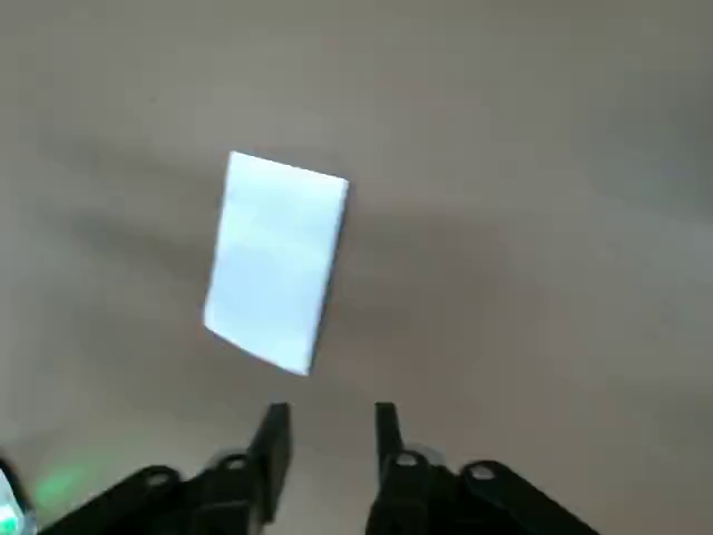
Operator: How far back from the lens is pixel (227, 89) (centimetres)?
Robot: 47.0 cm
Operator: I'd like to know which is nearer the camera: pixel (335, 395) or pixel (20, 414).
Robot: pixel (335, 395)
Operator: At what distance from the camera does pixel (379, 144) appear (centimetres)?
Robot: 41.4 cm
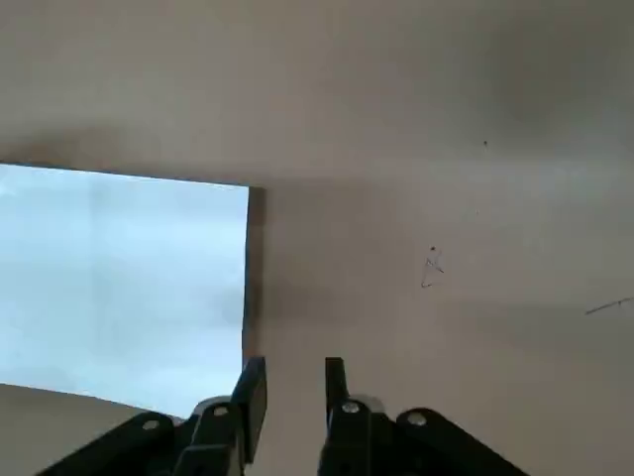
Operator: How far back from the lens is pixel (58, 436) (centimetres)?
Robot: 37.2 cm
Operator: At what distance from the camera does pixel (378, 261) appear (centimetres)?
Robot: 29.1 cm
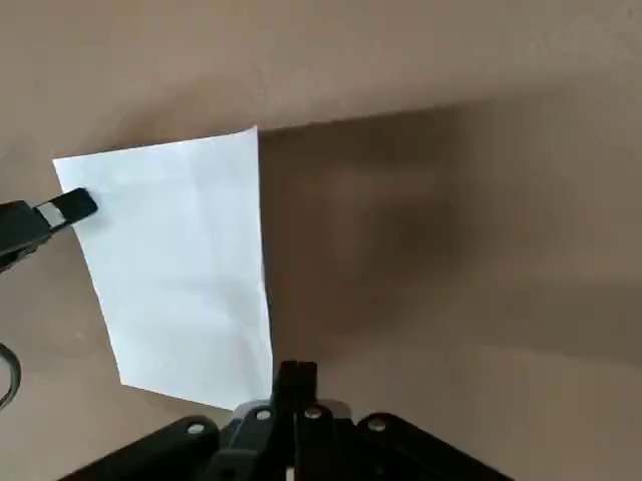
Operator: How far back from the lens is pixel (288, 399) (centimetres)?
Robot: 11.9 cm
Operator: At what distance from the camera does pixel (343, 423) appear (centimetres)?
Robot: 11.1 cm
